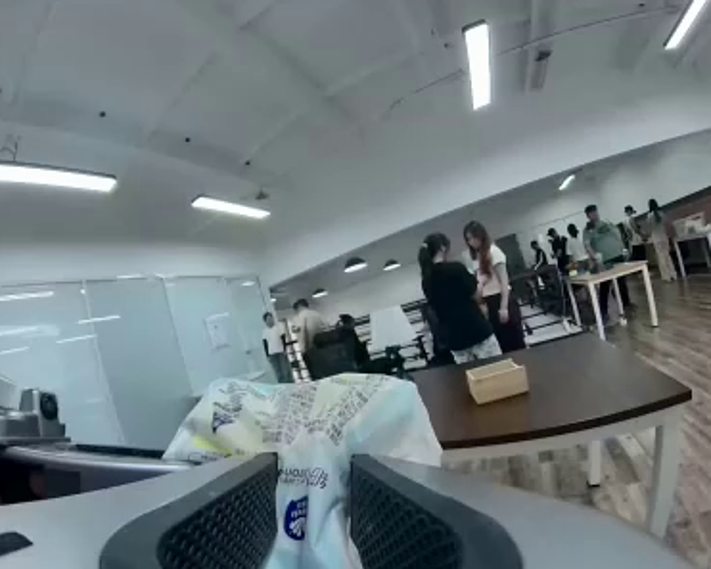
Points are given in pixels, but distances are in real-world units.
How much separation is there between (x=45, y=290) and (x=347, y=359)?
325.3cm

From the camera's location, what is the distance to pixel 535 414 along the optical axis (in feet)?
2.040

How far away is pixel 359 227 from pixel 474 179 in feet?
5.776

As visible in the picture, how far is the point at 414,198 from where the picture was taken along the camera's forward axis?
4.101 meters

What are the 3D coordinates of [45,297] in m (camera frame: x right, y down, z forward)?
(-3.067, 0.053, 1.928)

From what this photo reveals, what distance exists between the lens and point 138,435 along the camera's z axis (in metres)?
2.307

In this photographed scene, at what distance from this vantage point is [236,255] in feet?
15.600

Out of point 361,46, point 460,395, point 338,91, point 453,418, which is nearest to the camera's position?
point 453,418

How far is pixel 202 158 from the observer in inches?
123.25

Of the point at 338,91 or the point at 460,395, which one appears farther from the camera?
the point at 338,91

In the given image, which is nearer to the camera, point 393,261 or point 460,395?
point 460,395

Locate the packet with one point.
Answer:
(311, 479)

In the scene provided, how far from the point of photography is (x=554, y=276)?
3.528 metres

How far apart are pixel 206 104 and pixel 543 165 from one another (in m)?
4.058

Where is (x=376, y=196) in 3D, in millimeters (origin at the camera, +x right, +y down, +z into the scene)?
(329, -1316, 4313)

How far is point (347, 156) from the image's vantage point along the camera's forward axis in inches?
175.10

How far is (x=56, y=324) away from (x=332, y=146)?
4.156m

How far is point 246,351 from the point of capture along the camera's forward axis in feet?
13.710
